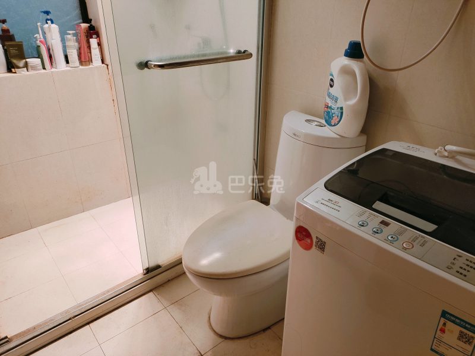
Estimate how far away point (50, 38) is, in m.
1.734
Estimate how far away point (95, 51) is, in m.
1.901
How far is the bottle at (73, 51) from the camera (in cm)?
179.6
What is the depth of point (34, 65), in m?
1.727
